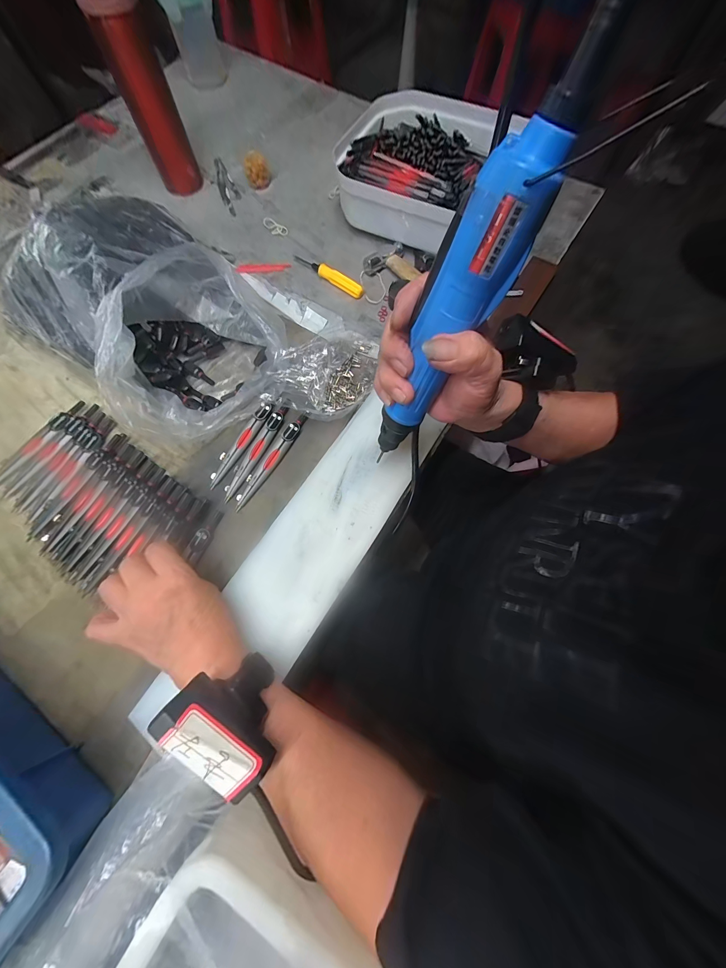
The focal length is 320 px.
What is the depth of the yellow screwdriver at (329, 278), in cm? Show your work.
Edge pixels: (295, 255), (362, 296)
Physical size across the view ≈ 10.8 cm
Size in pixels = √((362 - 295)² + (296 - 255)²) = 79 px
Depth = focal length · physical size / size in pixels = 320 · 10.8 / 79 = 43.7 cm
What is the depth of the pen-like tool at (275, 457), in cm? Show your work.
Edge pixels: (305, 415), (236, 509)
Physical size across the view ≈ 12.5 cm
Size in pixels = √((305 - 236)² + (509 - 415)²) = 117 px
Depth = focal length · physical size / size in pixels = 320 · 12.5 / 117 = 34.2 cm
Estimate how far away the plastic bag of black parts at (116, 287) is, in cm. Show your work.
Edge pixels: (33, 218), (253, 409)
Physical size across the view ≈ 32.4 cm
Size in pixels = √((253 - 33)² + (409 - 218)²) = 291 px
Depth = focal length · physical size / size in pixels = 320 · 32.4 / 291 = 35.6 cm
